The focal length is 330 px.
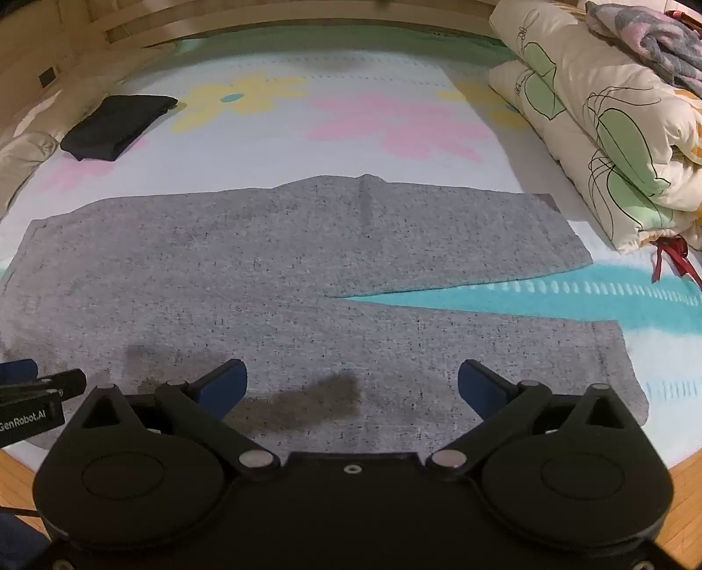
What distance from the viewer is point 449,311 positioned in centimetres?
32.0

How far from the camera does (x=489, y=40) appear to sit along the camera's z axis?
0.91m

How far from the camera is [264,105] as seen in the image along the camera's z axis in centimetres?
58.7

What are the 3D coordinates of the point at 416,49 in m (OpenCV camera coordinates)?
(0.188, -0.817, 0.835)

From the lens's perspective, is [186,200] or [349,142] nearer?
[186,200]

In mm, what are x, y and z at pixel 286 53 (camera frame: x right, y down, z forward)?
(-219, -768, 800)

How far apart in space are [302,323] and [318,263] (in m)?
0.07

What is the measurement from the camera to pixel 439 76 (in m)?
0.71

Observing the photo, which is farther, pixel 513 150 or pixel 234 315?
pixel 513 150

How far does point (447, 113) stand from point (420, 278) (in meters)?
0.44

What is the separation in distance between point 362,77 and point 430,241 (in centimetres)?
56.5

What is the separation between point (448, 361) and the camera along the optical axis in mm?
285

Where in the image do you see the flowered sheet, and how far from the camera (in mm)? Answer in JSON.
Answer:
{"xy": [395, 123], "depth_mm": 542}

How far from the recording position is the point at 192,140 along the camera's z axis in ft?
1.72

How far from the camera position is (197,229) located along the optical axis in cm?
37.4

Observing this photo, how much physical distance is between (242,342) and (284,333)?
0.04 meters

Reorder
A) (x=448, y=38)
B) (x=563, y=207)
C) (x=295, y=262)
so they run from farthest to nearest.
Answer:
(x=448, y=38)
(x=563, y=207)
(x=295, y=262)

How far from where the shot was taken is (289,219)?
385 millimetres

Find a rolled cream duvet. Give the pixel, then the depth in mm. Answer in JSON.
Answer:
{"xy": [606, 132], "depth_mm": 332}
